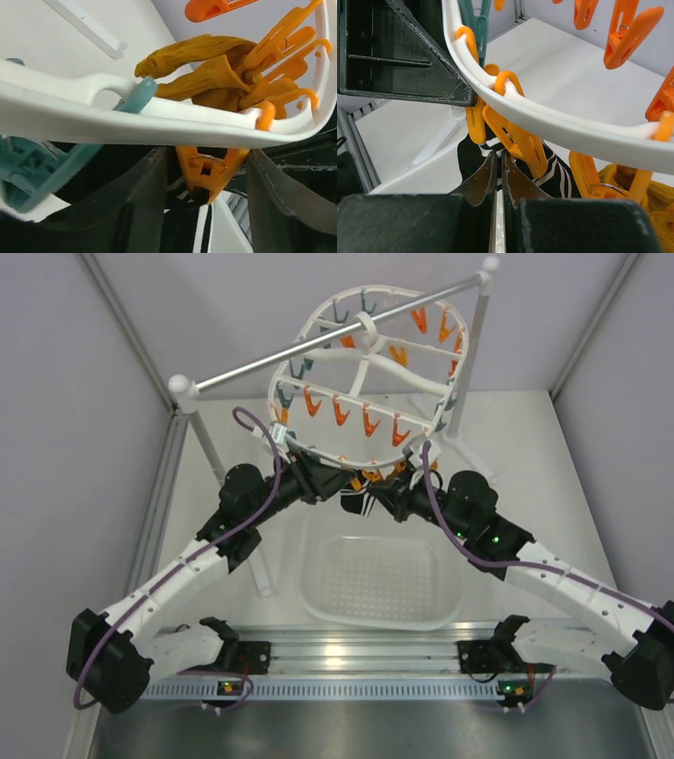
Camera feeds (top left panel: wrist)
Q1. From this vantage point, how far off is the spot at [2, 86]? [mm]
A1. 75 mm

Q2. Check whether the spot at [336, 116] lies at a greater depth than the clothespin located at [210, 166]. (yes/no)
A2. Yes

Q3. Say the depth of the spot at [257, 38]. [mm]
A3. 744 mm

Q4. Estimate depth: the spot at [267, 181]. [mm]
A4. 99 mm

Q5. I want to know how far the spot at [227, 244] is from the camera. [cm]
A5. 45.1 cm

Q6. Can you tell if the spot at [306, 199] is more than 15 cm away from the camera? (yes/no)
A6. No

